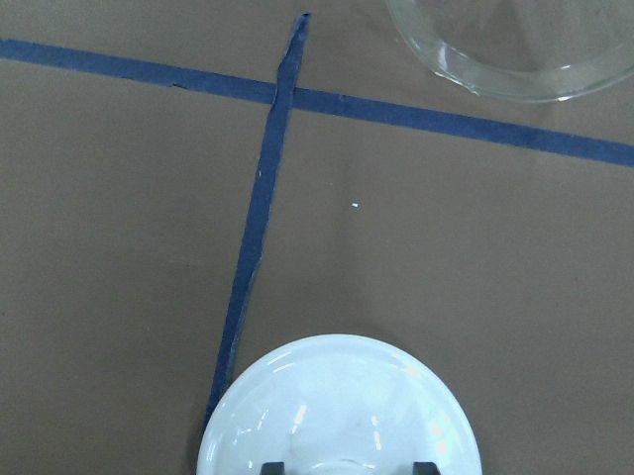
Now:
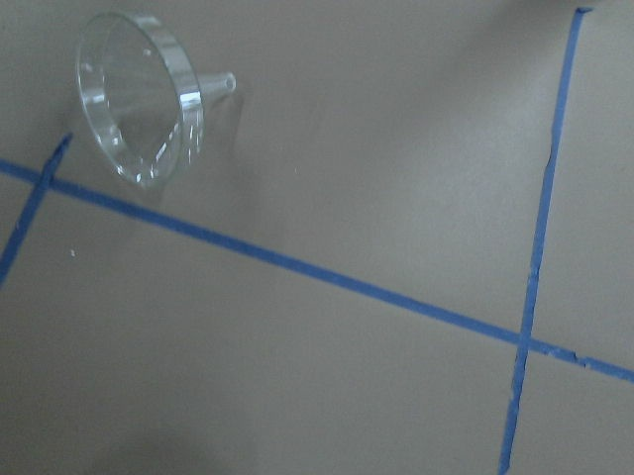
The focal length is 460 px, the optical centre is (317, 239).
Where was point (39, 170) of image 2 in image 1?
[271, 79]
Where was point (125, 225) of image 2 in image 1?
[428, 149]
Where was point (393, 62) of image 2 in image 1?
out of view
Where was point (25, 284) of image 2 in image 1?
[293, 269]
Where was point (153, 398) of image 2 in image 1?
[538, 437]
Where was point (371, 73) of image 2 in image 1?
out of view
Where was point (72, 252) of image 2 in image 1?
[355, 207]
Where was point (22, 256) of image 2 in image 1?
[278, 224]
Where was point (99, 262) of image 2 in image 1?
[401, 218]
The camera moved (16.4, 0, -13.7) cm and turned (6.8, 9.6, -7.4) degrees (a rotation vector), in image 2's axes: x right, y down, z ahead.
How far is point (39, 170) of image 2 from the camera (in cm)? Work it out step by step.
Same point in image 1: (271, 79)
Lens distortion: small
With the camera's turn undone = (271, 79) rotated by (-6.8, -9.6, 7.4) degrees = (212, 125)
Parallax in x = 212 - 39 = 173 px
Pixels from centre = 212 - 317 = -105 px
Depth = (focal length * move right - pixels from centre * move ahead) / parallax = (460 * 16.4 - (-105) * (-13.7)) / 173 = (7544 - 1438.5) / 173 = 6105.5 / 173 = 35.3 cm
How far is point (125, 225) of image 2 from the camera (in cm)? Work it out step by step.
Same point in image 1: (428, 149)
Lens distortion: small
With the camera's turn undone = (428, 149) rotated by (-6.8, -9.6, 7.4) degrees = (355, 216)
Parallax in x = 355 - 125 = 230 px
Pixels from centre = 355 - 317 = 38 px
Depth = (focal length * move right - pixels from centre * move ahead) / parallax = (460 * 16.4 - 38 * (-13.7)) / 230 = (7544 - (-520.6)) / 230 = 8064.6 / 230 = 35.1 cm
